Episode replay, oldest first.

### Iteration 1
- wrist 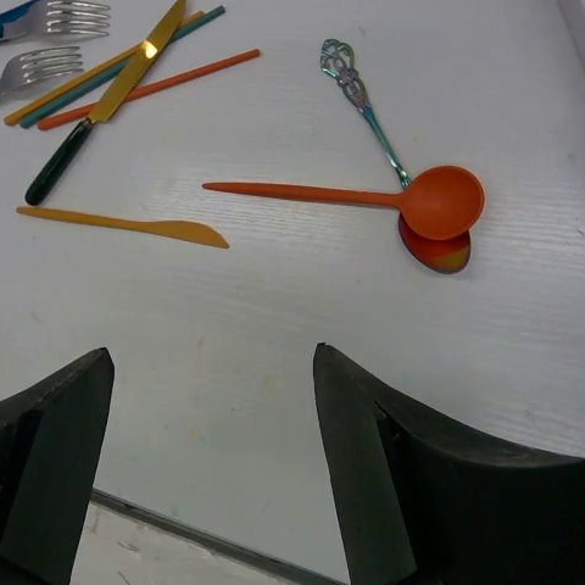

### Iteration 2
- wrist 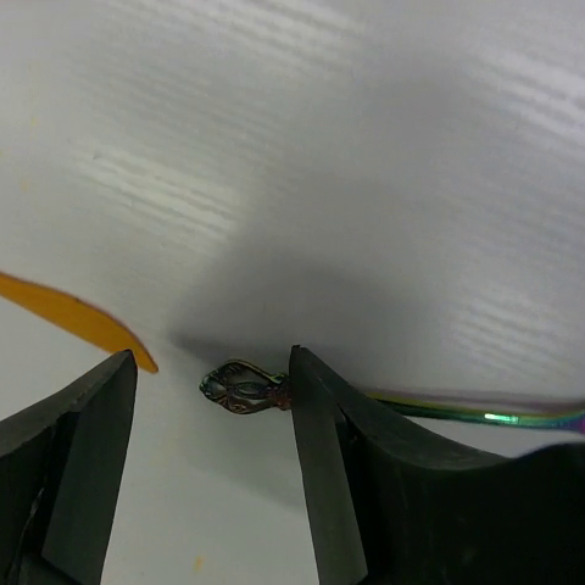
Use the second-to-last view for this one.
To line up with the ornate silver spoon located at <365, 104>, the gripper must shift right.
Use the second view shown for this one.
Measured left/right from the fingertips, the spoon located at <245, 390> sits 0.011 metres to the right.
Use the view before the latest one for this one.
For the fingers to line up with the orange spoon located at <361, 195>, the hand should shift 0.088 metres to the right.
